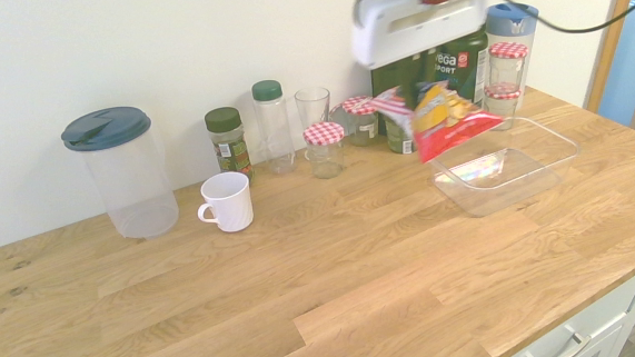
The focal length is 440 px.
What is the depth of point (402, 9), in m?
0.500
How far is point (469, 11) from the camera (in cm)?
57.0
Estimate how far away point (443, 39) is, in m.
0.571
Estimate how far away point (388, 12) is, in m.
0.492
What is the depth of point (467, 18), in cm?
57.4
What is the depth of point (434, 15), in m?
0.539
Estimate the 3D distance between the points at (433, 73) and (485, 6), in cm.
10.7
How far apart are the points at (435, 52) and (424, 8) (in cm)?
7.6
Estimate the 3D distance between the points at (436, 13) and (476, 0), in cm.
7.0
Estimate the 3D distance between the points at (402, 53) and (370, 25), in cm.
6.0
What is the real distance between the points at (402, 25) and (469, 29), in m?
0.124
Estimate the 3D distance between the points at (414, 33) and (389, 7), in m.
0.058
